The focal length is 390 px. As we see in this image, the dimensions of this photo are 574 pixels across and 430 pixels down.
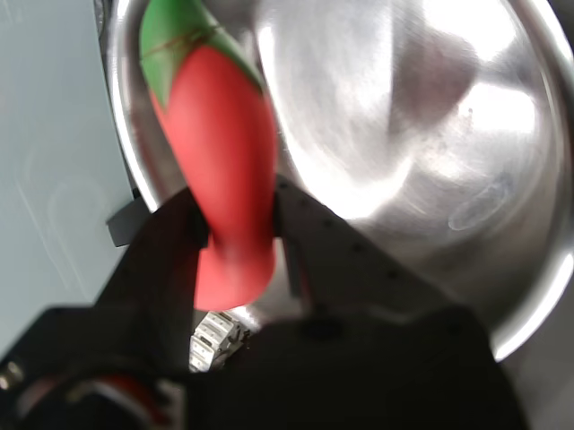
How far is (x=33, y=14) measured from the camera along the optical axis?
297 mm

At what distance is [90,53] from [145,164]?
0.845 feet

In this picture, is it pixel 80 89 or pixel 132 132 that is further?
pixel 80 89

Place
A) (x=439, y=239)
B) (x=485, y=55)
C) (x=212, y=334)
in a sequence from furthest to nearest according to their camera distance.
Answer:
(x=212, y=334)
(x=439, y=239)
(x=485, y=55)

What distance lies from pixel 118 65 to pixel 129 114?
3.1cm

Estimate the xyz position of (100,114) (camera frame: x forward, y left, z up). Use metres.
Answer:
(0.389, 0.202, 0.118)

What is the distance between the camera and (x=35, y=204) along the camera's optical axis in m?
0.36

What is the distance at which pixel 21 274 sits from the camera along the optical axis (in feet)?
1.19

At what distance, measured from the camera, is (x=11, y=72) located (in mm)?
296

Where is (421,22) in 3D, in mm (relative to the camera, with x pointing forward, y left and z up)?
(158, -70, 96)

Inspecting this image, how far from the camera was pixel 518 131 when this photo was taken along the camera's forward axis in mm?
148

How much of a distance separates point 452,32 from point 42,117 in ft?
1.27

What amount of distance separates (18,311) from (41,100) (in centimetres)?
25.0

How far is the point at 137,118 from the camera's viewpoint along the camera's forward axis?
204 millimetres

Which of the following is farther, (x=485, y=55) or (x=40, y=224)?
(x=40, y=224)

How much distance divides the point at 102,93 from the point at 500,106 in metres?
0.40

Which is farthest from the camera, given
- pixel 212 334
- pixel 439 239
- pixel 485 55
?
pixel 212 334

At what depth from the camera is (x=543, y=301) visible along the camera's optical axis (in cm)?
8.1

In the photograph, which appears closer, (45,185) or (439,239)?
(439,239)

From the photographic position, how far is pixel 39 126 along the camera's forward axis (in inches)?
13.34

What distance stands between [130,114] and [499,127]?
195 millimetres

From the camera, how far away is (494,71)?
14.5cm

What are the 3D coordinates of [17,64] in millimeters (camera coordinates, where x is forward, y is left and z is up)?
(300, 277, 163)
